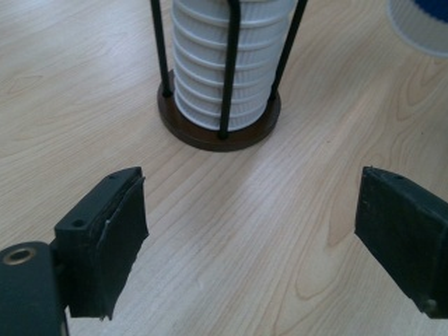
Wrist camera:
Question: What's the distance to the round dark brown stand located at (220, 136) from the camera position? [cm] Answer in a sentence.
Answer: The camera sees the round dark brown stand located at (220, 136) at a depth of 23.7 cm.

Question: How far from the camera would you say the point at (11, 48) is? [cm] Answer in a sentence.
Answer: The image puts the point at (11, 48) at a depth of 29.1 cm.

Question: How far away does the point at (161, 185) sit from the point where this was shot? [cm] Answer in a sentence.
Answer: The estimated depth of the point at (161, 185) from the camera is 22.4 cm.

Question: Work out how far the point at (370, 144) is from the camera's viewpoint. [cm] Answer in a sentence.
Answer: The image puts the point at (370, 144) at a depth of 26.6 cm.

